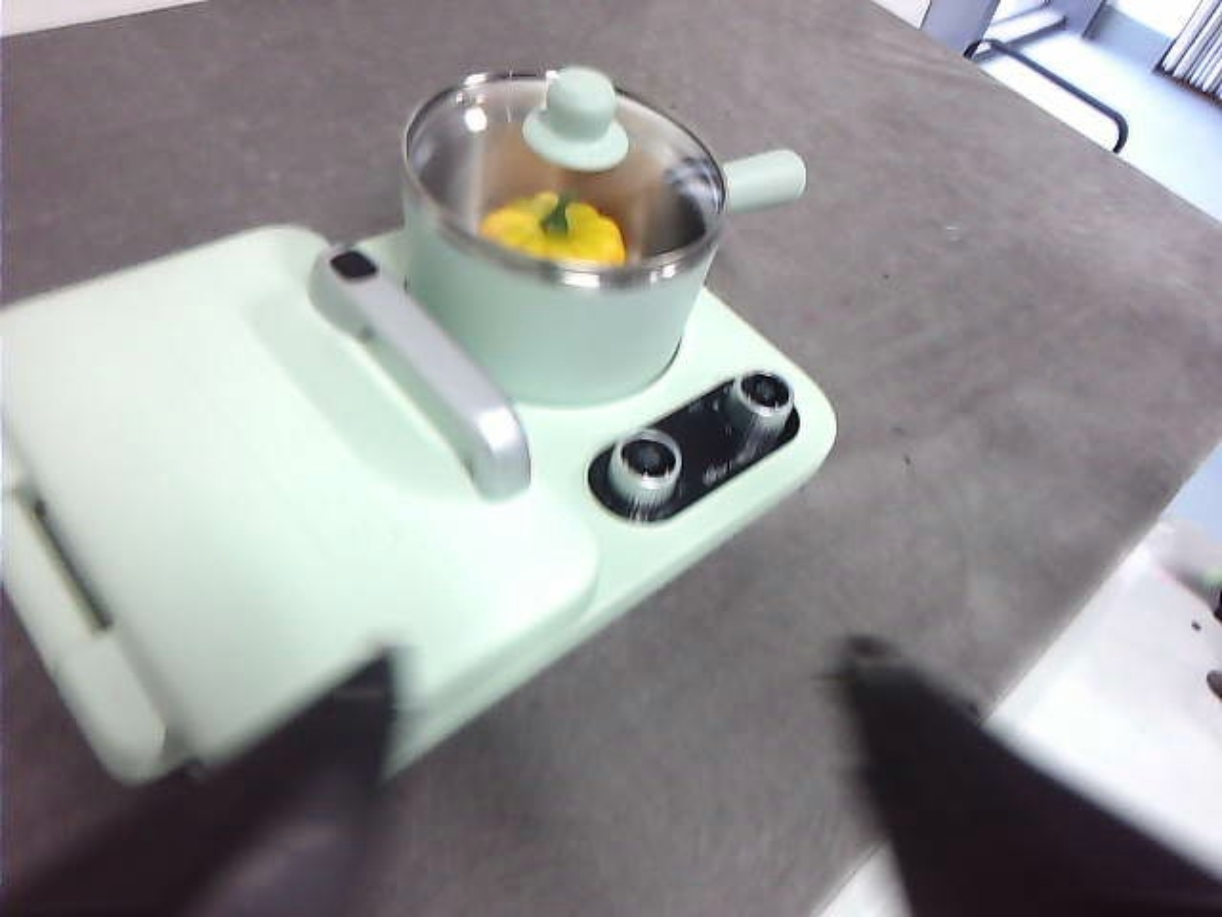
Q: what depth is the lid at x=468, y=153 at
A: Approximately 0.426 meters.
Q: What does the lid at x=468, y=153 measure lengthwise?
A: About 0.155 meters, I think.
